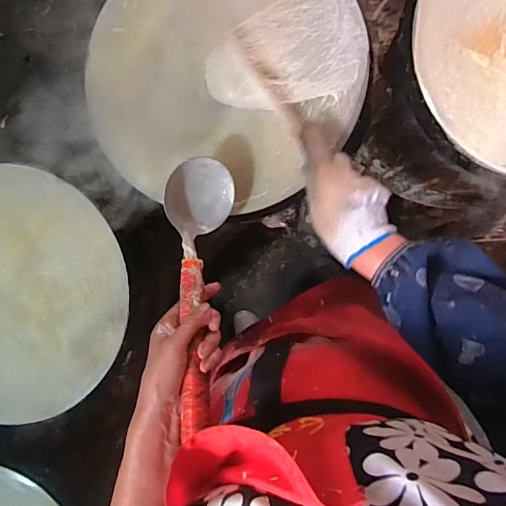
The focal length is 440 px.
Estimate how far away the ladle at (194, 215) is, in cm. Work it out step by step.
Edge pixels: (195, 158), (195, 435)
Physical size ~ 30.7 cm
Size in pixels = 435 - 158 = 277 px
Depth = focal length * physical size / size in pixels = 440 * 30.7 / 277 = 48.8 cm
